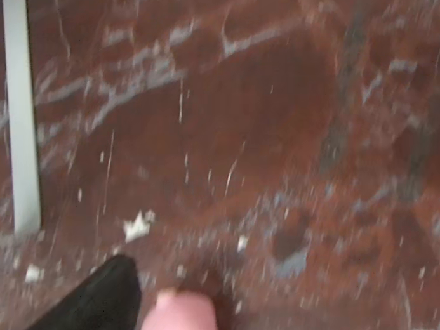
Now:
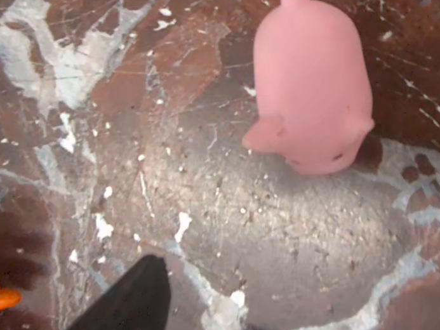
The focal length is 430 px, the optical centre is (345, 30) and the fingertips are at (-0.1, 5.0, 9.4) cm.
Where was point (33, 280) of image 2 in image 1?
out of view
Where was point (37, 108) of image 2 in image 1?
out of view
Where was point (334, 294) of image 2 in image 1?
out of view
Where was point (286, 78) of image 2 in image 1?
out of view
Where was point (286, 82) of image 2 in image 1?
out of view
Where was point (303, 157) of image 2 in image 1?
out of view
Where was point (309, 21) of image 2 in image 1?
[175, 312]
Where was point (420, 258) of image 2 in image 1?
out of view
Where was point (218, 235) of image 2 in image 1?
out of view
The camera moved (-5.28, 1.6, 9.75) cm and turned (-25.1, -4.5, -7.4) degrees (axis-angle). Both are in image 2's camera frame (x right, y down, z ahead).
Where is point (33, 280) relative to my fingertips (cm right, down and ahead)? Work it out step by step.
Match in image 1: out of view, so can't triangulate
Depth ≈ 14.9 cm
Right of the camera ≈ -10.8 cm
Down from the camera ≈ 8.1 cm
Offset = (right, down, depth) - fingertips = (-10.8, 8.1, 14.9) - (-0.1, 5.0, 9.4) = (-10.7, 3.1, 5.5) cm
If I closed now, would that point be between the fingertips? no
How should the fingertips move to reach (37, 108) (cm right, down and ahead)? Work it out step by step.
Match in image 1: out of view, so can't triangulate
Depth ≈ 14.3 cm
Right of the camera ≈ -10.2 cm
Down from the camera ≈ 2.4 cm
Offset = (right, down, depth) - fingertips = (-10.2, 2.4, 14.3) - (-0.1, 5.0, 9.4) = (-10.1, -2.6, 4.9) cm
If I closed now, would that point be between the fingertips? no
